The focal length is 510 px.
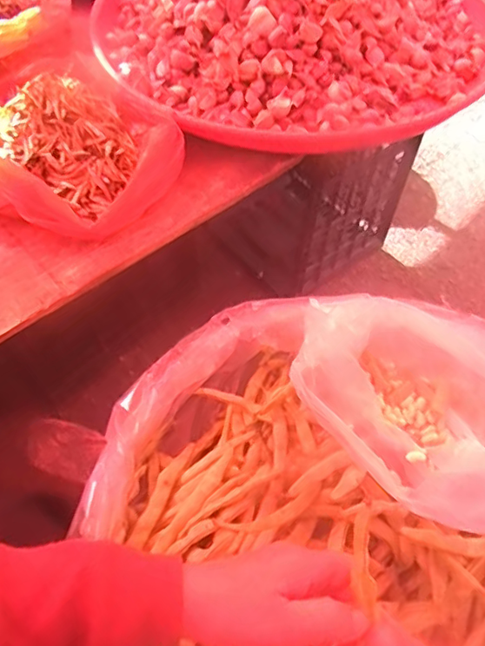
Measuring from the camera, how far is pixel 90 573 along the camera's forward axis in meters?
0.326

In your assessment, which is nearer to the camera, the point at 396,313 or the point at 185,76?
the point at 396,313

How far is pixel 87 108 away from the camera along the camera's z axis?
1.950 feet

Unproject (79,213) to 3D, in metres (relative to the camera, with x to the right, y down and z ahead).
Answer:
(-0.181, -0.123, 0.562)

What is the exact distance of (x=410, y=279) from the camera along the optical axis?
1158 millimetres

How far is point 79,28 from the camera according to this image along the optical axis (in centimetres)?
83.3

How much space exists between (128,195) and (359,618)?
45.2 cm

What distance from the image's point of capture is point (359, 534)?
0.333 metres

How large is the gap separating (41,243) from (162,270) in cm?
40.1

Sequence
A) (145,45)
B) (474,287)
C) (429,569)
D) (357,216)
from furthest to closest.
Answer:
(474,287), (357,216), (145,45), (429,569)

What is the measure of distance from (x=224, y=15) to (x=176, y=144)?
0.726 ft

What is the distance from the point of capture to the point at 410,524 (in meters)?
0.478

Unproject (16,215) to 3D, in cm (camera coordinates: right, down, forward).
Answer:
(-25.5, -12.2, 57.0)

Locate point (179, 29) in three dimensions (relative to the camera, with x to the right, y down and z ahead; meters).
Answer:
(-0.089, -0.415, 0.701)

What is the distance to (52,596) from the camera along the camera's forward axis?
0.313 metres

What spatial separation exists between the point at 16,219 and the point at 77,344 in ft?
1.327

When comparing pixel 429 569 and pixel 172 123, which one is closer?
pixel 429 569

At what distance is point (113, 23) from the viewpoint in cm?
79.6

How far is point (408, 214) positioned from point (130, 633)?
3.827ft

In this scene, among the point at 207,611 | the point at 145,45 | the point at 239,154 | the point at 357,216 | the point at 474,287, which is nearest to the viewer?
the point at 207,611

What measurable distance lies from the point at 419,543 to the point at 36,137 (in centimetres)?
57.5

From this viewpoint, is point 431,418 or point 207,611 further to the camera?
point 431,418

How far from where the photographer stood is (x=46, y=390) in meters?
0.958
